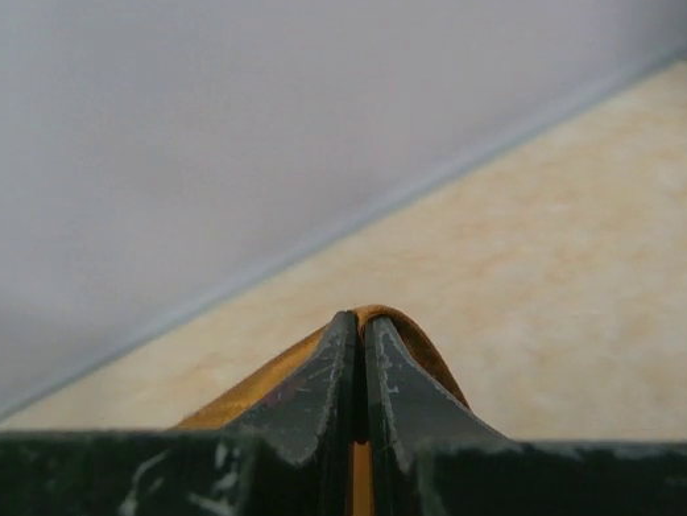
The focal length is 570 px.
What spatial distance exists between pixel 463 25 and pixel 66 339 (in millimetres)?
660

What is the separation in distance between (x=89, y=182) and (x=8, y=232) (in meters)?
0.12

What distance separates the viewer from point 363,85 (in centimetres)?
59.8

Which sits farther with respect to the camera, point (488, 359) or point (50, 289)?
point (50, 289)

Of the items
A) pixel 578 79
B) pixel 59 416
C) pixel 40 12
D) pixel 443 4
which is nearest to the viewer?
pixel 40 12

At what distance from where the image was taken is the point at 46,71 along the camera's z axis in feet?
1.78

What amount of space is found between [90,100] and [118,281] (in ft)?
0.85

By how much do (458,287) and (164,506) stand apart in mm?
572

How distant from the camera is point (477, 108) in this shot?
2.102ft

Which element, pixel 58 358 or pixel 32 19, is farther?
pixel 58 358

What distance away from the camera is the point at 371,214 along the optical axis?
0.71m

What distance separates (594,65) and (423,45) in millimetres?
207

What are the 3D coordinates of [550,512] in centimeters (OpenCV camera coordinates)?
(1.1, 1.4, 3.0)

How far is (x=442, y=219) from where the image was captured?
65.1 cm

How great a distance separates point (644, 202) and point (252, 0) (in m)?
0.42

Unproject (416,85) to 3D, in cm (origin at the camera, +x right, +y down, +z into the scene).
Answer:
(7.9, -18.7, 60.7)

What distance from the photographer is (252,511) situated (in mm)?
36

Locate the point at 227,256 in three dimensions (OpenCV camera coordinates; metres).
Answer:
(-0.147, -0.002, 0.745)

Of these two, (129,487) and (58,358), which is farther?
(58,358)

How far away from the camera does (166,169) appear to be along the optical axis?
63.8 centimetres

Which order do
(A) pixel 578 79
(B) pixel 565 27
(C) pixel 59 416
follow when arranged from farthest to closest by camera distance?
(C) pixel 59 416 → (A) pixel 578 79 → (B) pixel 565 27

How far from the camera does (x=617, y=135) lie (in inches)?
23.23

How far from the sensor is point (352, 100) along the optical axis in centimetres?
61.0
